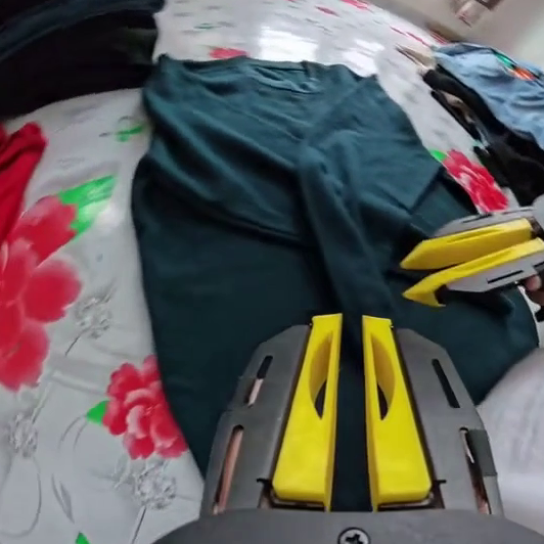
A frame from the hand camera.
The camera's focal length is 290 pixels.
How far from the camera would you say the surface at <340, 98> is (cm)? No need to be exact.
46 cm.
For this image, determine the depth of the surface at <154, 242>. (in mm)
267 mm.
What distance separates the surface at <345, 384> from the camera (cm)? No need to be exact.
24 cm.
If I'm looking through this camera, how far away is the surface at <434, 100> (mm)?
679 mm.
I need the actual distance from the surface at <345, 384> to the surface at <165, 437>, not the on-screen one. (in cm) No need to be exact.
16 cm.
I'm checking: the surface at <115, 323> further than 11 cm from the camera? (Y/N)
Y.
